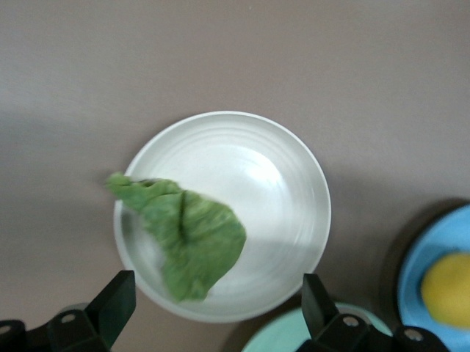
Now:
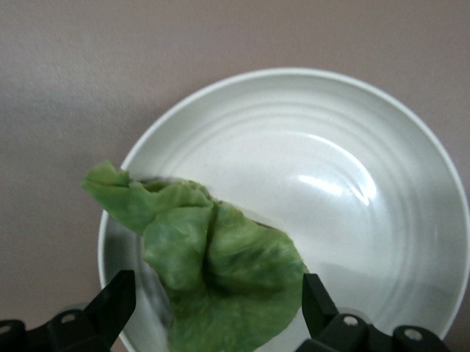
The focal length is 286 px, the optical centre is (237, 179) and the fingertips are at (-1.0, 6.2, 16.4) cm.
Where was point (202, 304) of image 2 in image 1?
[181, 251]
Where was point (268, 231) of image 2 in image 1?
[216, 204]
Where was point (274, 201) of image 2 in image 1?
[219, 186]
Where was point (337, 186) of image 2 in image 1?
[256, 174]
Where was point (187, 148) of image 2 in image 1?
[163, 159]
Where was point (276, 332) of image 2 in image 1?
[228, 267]
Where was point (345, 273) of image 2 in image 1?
[267, 226]
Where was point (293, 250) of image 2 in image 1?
[233, 215]
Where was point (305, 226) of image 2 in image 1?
[240, 200]
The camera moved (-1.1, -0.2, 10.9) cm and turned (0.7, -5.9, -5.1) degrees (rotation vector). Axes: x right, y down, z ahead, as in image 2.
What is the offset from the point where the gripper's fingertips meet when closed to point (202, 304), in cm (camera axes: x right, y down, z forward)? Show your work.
Match in image 1: (181, 251)
Lens distortion: small
With the camera's turn undone = (181, 251) rotated by (-0.7, 5.9, 5.1) degrees = (205, 250)
Disparity in y = 250 - 304 = -54 px
Pixels from centre = 250 - 179 = 71 px
Depth = (focal length * move down - pixels from centre * move ahead) / disparity = (286 * (-0.2) - 71 * 10.9) / (-54) = (-57.2 - 773.9) / (-54) = -831.1 / (-54) = 15.4 cm
Right of the camera = (x - centre x) * depth / focal length = (202 - 237) * 15.4 / 286 = -1.9 cm
Down from the camera = (y - centre y) * depth / focal length = (304 - 179) * 15.4 / 286 = 6.7 cm
From the fingertips = (right, down, depth) - fingertips = (-1.9, 6.7, 15.4) - (-1.0, 6.2, 16.4) = (-0.9, 0.5, -1.0) cm
Between the fingers? yes
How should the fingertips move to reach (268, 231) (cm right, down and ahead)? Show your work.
Match in image 1: (216, 204)
Lens distortion: small
With the camera's turn undone = (216, 204) rotated by (-0.7, 5.9, 5.1) degrees = (243, 207)
Disparity in x = 243 - 268 = -25 px
Pixels from centre = 243 - 237 = 6 px
Depth = (focal length * move right - pixels from centre * move ahead) / disparity = (286 * (-1.1) - 6 * 10.9) / (-25) = (-314.6 - 65.4) / (-25) = -380 / (-25) = 15.2 cm
Right of the camera = (x - centre x) * depth / focal length = (268 - 237) * 15.2 / 286 = 1.6 cm
Down from the camera = (y - centre y) * depth / focal length = (231 - 179) * 15.2 / 286 = 2.8 cm
From the fingertips = (right, down, depth) - fingertips = (1.6, 2.8, 15.2) - (-1.0, 6.2, 16.4) = (2.6, -3.4, -1.2) cm
Between the fingers? no
